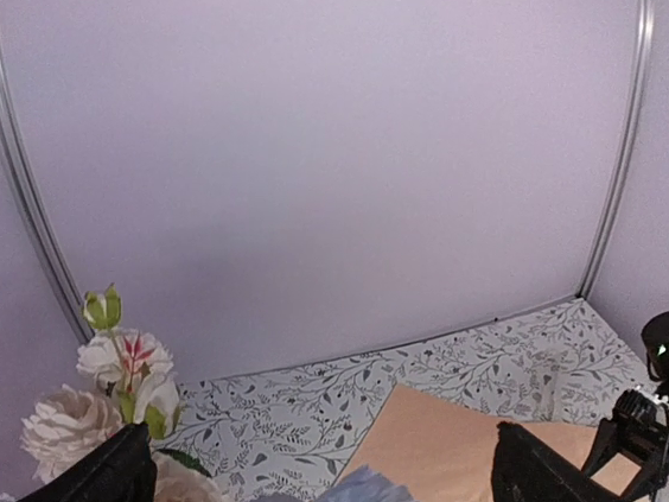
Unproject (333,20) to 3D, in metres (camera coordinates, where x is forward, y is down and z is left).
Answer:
(0.510, -0.325, -0.001)

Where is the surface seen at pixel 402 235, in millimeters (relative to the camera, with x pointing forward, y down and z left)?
(739, -28, -126)

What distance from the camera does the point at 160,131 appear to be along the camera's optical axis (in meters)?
0.528

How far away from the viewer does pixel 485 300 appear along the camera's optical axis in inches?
35.50

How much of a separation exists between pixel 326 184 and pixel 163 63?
31.5cm

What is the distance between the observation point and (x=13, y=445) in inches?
13.97

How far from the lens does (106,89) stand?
18.55 inches

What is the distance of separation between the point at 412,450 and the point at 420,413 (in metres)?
0.085

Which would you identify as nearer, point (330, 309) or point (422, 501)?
point (422, 501)

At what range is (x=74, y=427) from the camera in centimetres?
19.6

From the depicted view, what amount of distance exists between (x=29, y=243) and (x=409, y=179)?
2.093ft

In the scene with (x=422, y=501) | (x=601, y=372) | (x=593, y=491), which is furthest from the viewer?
(x=601, y=372)

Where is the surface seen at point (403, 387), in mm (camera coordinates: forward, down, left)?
(784, 277, -142)

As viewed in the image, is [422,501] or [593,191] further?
[593,191]

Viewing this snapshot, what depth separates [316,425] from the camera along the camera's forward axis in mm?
716

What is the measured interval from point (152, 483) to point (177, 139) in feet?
1.750

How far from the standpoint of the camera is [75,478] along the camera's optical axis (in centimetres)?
6.1

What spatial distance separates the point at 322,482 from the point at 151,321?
42.4 centimetres

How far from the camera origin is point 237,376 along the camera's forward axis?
820 mm

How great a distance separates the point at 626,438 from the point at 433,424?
1.325ft

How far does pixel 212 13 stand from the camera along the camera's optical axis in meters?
0.461

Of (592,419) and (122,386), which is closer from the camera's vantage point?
(122,386)

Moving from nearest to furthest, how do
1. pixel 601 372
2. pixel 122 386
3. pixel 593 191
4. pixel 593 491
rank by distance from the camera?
pixel 593 491 < pixel 122 386 < pixel 601 372 < pixel 593 191
